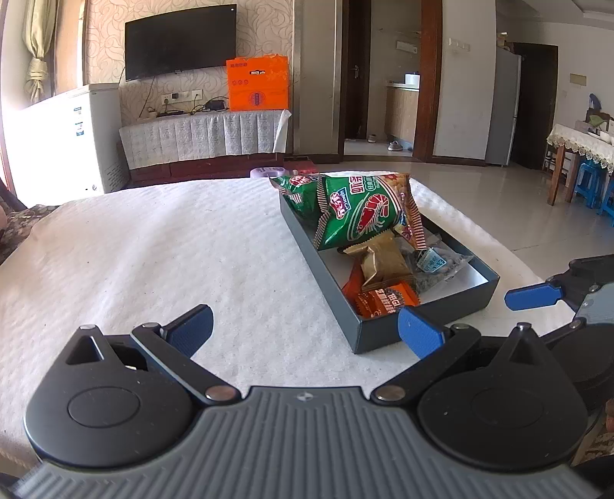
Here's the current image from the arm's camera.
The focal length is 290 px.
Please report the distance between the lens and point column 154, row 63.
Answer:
That's 1.68 m.
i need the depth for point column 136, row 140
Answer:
Around 1.66 m.
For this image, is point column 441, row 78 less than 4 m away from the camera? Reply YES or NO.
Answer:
YES
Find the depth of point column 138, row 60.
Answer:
That's 1.62 m.
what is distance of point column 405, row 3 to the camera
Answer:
Roughly 2.56 m from the viewpoint.
